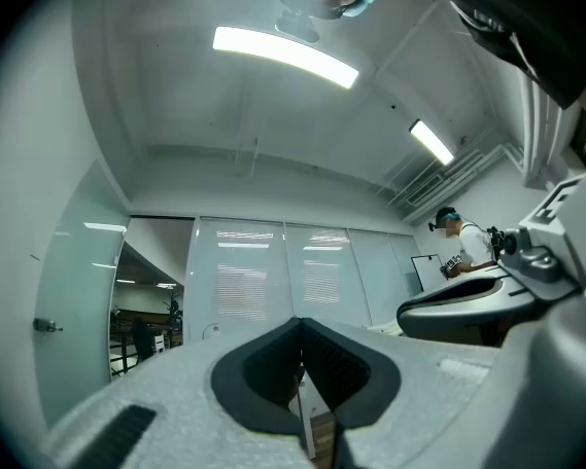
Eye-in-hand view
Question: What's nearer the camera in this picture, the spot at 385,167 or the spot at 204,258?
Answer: the spot at 204,258

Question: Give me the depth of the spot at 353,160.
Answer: approximately 2.32 m

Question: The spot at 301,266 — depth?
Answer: approximately 1.80 m

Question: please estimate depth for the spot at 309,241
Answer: approximately 2.00 m

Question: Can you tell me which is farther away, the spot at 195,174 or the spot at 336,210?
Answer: the spot at 336,210

